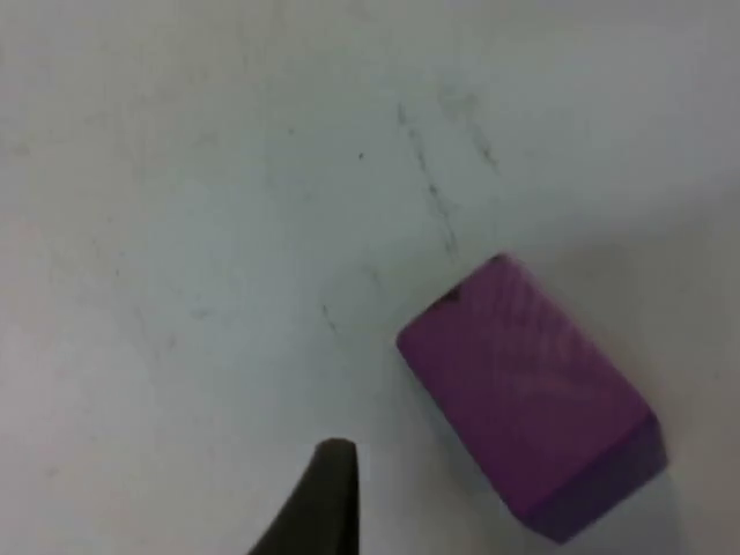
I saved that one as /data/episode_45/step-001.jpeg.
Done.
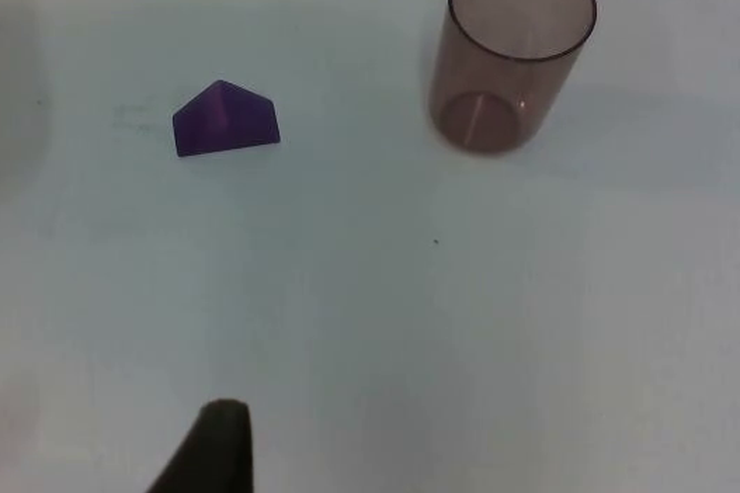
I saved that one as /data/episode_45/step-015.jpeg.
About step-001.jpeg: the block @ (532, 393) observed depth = 12.7 cm
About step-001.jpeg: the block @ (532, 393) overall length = 5.5 cm
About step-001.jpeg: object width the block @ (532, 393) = 3.0 cm
